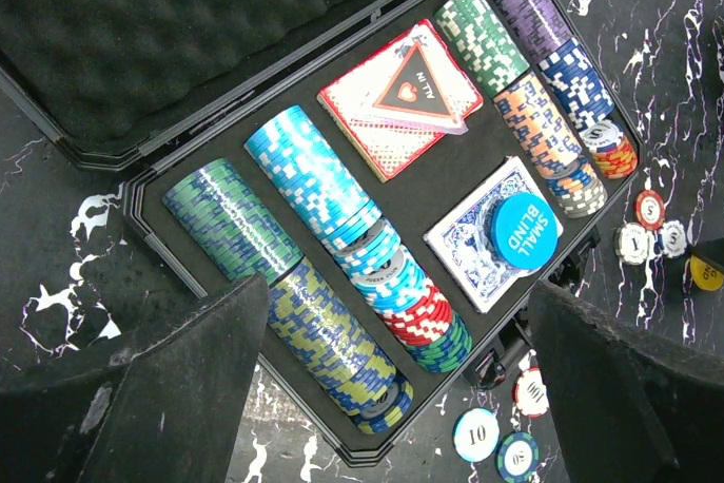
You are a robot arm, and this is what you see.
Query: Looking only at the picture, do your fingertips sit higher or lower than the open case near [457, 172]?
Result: lower
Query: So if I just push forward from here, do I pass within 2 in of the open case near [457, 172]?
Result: no
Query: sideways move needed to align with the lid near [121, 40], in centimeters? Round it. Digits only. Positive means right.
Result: -13
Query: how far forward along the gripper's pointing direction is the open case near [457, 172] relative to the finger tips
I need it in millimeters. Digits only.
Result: 141
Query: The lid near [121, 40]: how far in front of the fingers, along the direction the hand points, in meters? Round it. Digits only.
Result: 0.13
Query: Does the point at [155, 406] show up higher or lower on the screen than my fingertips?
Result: lower
